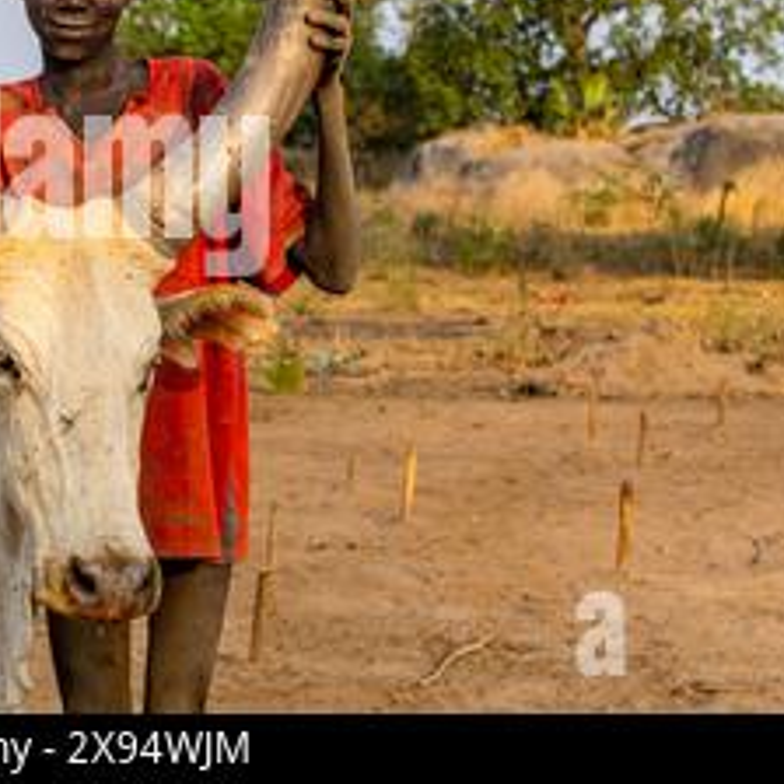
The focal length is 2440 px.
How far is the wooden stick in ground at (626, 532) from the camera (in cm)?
904.3
